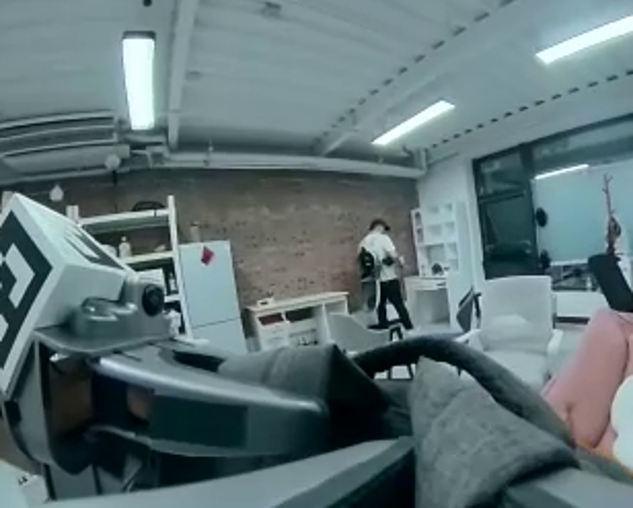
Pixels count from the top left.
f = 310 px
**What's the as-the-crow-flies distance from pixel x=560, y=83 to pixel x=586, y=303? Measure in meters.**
around 2.77 m

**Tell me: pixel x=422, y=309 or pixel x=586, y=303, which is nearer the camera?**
pixel x=586, y=303

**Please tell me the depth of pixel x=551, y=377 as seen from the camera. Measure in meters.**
around 1.18 m

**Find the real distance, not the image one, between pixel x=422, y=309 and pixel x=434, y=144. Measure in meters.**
around 2.80 m

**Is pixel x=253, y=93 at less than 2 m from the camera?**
no

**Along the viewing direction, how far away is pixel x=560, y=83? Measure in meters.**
around 2.65 m

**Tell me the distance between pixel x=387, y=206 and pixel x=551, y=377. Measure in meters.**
around 4.30 m

